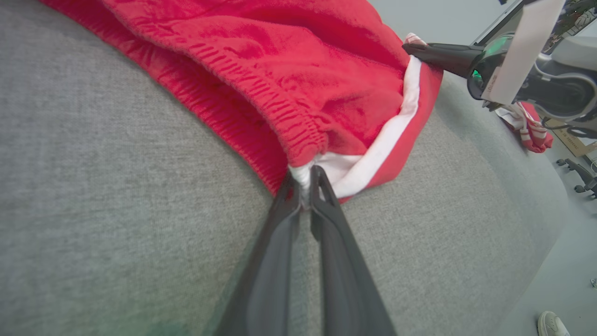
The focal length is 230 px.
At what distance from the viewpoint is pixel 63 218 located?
2.56 inches

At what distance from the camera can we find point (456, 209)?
16.3 centimetres

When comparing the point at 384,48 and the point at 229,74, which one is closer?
the point at 229,74

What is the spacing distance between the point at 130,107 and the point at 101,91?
0.01m

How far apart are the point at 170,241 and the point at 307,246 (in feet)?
0.17

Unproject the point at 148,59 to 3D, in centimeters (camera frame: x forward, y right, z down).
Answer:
(10.1, -6.9, -4.7)

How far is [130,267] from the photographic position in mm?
68

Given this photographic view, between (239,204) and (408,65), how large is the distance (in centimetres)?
19.7

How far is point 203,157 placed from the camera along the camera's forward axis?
0.310 ft

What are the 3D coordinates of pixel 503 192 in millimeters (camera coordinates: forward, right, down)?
(216, 199, 30)

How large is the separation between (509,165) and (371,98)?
9.04 inches

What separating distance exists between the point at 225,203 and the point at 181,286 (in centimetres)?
3.1

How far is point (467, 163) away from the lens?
0.20 meters

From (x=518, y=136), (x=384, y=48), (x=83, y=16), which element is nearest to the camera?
(x=83, y=16)

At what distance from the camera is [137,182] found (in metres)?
0.08

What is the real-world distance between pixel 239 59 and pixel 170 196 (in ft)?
0.23

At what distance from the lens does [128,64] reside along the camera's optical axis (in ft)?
0.33

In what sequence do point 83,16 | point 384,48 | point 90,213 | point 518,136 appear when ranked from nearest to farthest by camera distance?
point 90,213 < point 83,16 < point 384,48 < point 518,136

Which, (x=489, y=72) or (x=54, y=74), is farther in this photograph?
(x=489, y=72)

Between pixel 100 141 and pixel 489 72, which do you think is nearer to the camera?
pixel 100 141

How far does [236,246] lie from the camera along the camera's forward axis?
85 millimetres

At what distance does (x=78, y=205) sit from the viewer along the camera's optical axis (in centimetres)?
6.8

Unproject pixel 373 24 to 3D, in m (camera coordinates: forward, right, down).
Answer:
(0.167, 0.055, -0.102)
